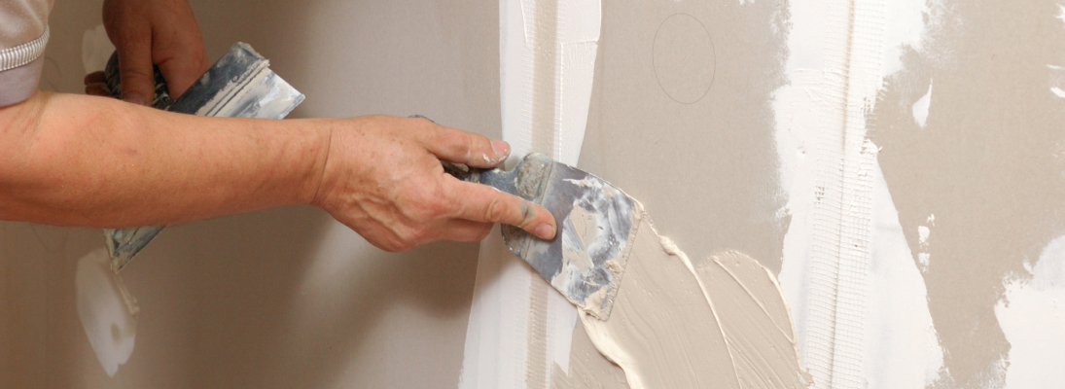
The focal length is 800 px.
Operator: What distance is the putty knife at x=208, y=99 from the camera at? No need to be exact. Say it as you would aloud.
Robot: Sixty-five centimetres
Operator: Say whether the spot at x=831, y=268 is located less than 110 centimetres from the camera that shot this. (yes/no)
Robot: Yes
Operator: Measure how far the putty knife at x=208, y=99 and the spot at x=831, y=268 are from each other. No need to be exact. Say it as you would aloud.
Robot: Forty-nine centimetres
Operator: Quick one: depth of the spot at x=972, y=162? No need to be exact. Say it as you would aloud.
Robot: Forty-two centimetres
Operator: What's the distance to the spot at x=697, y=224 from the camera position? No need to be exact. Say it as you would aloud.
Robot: Fifty-two centimetres
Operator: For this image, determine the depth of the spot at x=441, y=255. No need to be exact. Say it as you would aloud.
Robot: Sixty-eight centimetres
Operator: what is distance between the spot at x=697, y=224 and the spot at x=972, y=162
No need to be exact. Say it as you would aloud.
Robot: Sixteen centimetres
